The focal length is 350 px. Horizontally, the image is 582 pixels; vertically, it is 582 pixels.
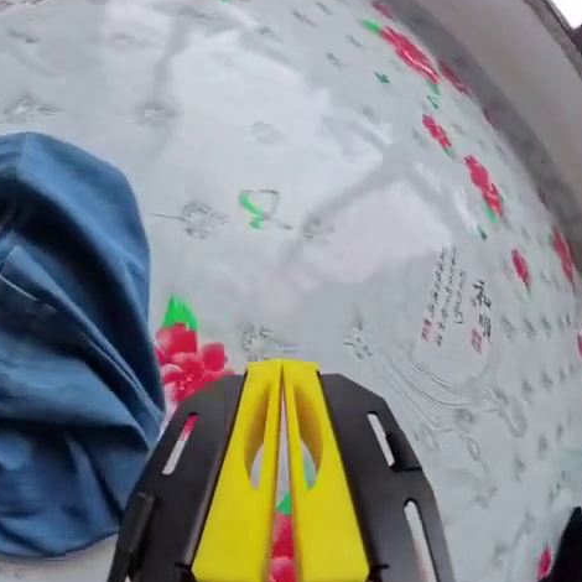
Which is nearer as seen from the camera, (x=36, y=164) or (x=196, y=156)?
(x=36, y=164)

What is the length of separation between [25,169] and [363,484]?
0.205 m

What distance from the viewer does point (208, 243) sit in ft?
0.750

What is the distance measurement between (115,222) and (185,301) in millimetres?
63

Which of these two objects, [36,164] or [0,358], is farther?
[36,164]

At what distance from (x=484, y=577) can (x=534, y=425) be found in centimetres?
23.5

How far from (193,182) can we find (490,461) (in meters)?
0.410

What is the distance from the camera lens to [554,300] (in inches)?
24.04

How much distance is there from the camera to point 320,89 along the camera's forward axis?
37.0cm

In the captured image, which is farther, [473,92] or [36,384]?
[473,92]

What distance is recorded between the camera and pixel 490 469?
1.062ft

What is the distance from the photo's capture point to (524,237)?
23.54 inches

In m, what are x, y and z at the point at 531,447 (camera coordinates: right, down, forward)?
(0.355, 0.203, 0.397)

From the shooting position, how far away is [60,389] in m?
0.131

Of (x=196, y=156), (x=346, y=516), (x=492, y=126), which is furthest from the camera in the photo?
(x=492, y=126)

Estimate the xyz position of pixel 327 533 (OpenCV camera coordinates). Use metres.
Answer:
(0.008, 0.046, 0.056)

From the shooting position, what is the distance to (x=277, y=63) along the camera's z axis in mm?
349

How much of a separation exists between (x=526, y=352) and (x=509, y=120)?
726mm

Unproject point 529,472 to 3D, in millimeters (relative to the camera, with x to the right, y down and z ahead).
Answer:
(346, 232, 377)

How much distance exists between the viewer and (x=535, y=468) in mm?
391

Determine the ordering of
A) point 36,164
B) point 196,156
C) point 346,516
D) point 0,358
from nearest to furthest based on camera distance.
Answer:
1. point 346,516
2. point 0,358
3. point 36,164
4. point 196,156

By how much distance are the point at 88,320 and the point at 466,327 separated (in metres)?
0.370

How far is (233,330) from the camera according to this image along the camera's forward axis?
0.216 metres
